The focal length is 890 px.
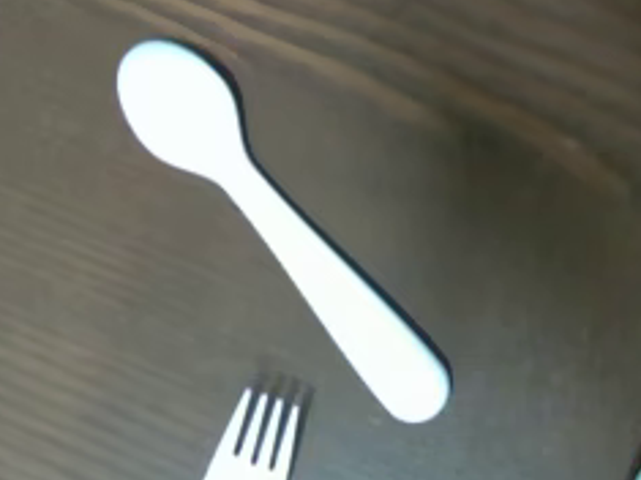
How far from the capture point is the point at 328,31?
0.308 m

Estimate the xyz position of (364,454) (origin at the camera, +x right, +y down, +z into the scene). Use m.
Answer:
(0.014, 0.068, 0.279)

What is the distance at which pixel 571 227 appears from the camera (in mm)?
281

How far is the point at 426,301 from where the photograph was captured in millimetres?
284

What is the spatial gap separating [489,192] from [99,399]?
0.475ft

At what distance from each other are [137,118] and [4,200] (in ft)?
0.178

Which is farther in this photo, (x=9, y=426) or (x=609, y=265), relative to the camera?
(x=9, y=426)

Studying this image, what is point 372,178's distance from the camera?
29.5 cm

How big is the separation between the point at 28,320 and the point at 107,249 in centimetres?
3.5

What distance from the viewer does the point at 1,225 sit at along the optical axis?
0.315 m

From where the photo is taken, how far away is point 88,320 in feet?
0.993

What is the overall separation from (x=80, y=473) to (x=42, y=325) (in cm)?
5.1

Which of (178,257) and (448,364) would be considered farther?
(178,257)

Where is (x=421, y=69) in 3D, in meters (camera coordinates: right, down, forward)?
(0.035, -0.057, 0.299)

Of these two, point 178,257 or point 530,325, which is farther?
point 178,257

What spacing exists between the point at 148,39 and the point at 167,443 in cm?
13.8

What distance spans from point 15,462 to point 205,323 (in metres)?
0.077

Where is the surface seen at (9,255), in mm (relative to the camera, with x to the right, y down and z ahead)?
(-104, 6, 312)

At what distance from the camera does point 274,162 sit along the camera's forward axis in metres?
0.302

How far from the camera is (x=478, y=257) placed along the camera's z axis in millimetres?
284

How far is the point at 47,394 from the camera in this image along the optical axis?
0.986ft
